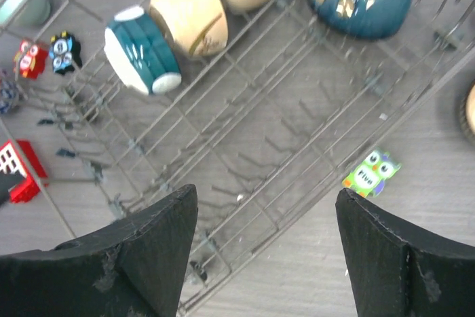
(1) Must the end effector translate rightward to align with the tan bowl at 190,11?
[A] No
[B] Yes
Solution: [A] No
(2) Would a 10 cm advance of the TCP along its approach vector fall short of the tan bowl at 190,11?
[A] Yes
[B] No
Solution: [A] Yes
